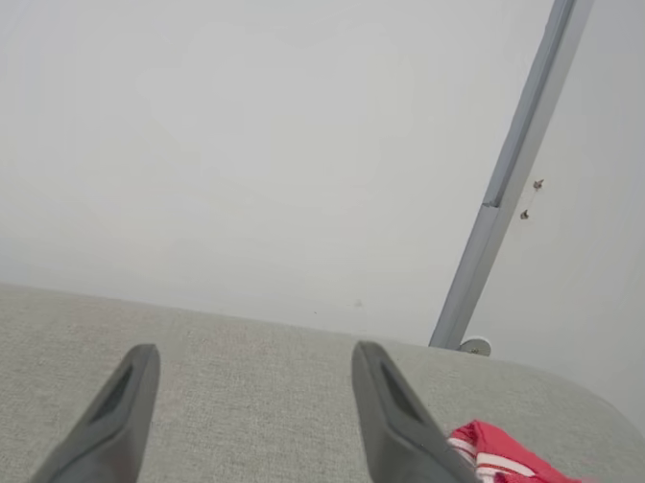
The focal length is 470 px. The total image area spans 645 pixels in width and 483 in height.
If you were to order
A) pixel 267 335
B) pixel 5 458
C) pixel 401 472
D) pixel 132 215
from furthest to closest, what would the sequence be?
1. pixel 132 215
2. pixel 267 335
3. pixel 5 458
4. pixel 401 472

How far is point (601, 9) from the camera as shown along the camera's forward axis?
0.54m

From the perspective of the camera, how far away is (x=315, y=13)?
47.6 cm

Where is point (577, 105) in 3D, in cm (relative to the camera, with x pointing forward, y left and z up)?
(58.3, -27.6, 14.7)

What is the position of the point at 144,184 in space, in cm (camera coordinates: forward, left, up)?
(52.8, 20.3, 6.6)

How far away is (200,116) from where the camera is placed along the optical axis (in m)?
0.51

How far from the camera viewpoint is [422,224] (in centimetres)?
57.7

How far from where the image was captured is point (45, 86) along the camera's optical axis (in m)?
0.48

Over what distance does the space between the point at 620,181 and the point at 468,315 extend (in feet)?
0.77

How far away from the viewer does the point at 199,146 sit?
518 mm

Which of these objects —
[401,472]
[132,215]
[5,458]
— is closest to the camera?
[401,472]

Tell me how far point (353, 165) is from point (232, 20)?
19.3 centimetres

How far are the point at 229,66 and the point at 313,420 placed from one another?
1.165 ft

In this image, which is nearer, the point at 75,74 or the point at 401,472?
the point at 401,472

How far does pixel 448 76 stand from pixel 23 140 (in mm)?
458

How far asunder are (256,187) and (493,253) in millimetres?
310

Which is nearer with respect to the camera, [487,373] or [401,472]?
[401,472]

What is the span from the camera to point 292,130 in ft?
1.71

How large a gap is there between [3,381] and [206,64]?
13.93 inches

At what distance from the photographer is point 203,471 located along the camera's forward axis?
0.25 metres

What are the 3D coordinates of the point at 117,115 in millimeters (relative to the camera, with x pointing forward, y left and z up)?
(496, 220, 137)

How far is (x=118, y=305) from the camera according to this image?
392 millimetres

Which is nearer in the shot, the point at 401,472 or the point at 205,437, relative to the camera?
the point at 401,472
